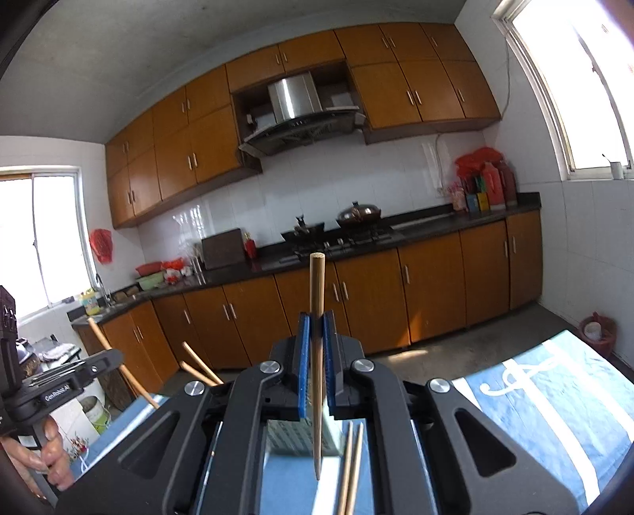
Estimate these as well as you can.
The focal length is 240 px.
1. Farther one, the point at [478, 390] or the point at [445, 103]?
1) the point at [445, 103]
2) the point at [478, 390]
1
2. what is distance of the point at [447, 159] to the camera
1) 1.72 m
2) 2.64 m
1
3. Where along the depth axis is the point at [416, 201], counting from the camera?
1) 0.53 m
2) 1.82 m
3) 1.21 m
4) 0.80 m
2
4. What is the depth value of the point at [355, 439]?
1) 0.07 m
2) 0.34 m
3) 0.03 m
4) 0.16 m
2
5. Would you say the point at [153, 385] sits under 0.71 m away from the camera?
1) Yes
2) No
2
